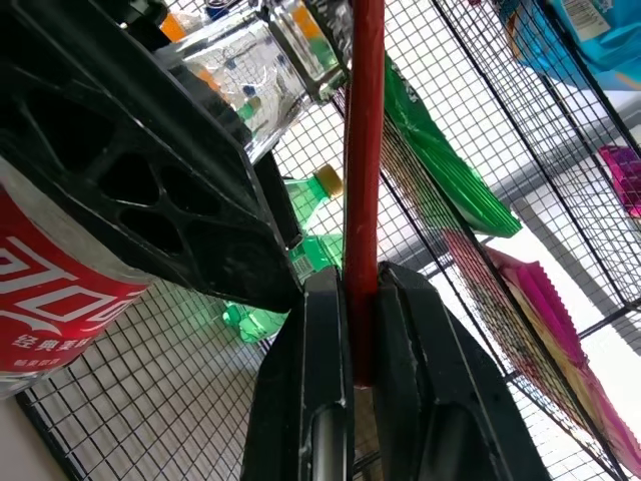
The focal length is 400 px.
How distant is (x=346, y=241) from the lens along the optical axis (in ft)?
0.259

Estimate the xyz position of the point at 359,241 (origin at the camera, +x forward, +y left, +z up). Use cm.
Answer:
(7.7, -0.9, 0.0)

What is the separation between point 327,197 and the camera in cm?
40.4

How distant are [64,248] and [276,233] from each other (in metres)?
0.042

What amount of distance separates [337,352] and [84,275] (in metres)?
0.056

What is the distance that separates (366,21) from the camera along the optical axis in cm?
7.4

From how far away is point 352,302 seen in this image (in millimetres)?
79

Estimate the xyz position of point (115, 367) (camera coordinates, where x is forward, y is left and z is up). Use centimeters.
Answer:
(20.4, 10.4, -6.6)

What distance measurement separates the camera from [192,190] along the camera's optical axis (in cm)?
6.4

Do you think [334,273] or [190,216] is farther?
[334,273]

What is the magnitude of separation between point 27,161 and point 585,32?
12.50 inches

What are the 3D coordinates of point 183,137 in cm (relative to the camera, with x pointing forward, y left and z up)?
(6.1, 2.0, 1.6)

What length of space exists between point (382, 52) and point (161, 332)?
0.232 m

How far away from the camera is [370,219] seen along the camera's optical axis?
7.7 cm

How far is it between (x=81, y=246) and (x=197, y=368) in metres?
0.209

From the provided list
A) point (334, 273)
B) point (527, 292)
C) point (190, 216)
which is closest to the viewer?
point (190, 216)

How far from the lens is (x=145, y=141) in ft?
0.189

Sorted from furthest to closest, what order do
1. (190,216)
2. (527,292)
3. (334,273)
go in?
1. (527,292)
2. (334,273)
3. (190,216)

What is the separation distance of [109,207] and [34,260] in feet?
0.092

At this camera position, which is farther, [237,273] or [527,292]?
[527,292]

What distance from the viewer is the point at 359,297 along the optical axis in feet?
0.259

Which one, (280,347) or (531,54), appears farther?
(531,54)

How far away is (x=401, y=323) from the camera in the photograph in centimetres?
7.2
